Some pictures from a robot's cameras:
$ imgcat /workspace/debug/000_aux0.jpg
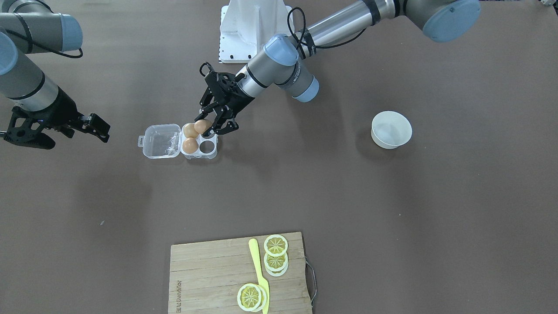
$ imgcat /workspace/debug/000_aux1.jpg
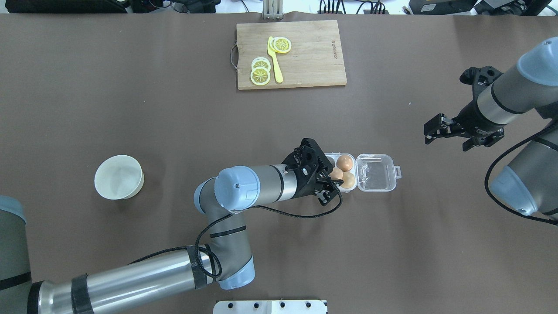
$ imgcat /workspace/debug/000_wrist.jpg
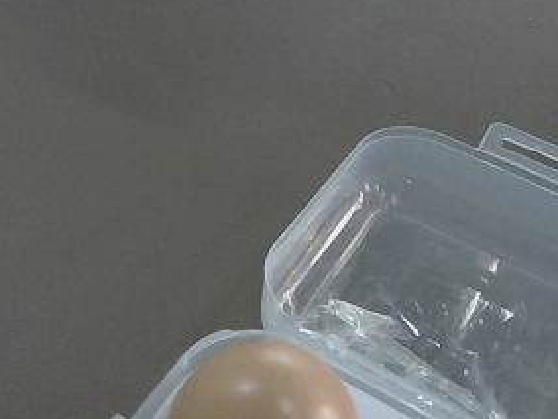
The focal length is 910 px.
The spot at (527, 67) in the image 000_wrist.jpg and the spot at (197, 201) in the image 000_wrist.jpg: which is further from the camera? The spot at (527, 67) in the image 000_wrist.jpg
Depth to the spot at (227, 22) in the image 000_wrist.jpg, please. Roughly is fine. 37 centimeters
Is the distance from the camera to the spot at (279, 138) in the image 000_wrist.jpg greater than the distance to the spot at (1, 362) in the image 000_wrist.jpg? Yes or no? Yes
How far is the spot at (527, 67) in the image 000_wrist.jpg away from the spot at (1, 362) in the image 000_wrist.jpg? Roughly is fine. 24 centimeters
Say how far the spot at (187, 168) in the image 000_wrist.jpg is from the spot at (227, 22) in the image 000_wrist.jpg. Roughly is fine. 9 centimeters
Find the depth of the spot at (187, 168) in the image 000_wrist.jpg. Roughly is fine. 31 centimeters
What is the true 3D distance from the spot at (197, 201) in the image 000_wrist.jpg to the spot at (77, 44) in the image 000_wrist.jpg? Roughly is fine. 9 centimeters
